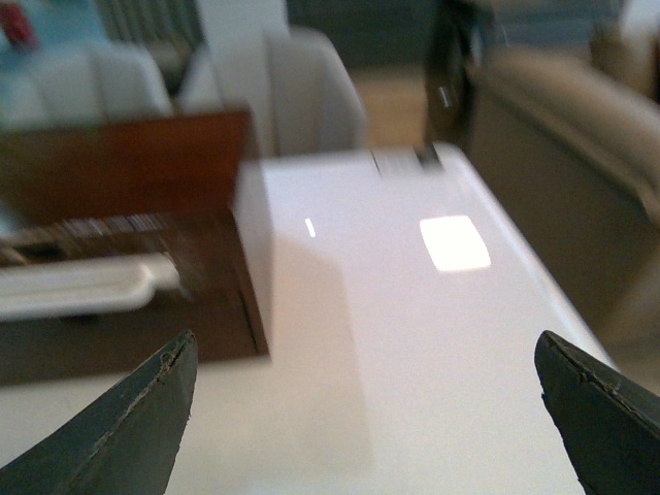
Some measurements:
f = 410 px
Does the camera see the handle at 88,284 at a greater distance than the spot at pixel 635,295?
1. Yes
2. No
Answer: 2.
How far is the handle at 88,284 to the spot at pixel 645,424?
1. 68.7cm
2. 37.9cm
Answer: 2.
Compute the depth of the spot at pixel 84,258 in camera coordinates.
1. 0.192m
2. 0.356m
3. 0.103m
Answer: 2.
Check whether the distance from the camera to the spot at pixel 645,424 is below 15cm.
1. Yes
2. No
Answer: 1.
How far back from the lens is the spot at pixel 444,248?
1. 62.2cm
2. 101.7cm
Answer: 1.
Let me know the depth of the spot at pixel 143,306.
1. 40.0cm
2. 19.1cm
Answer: 1.
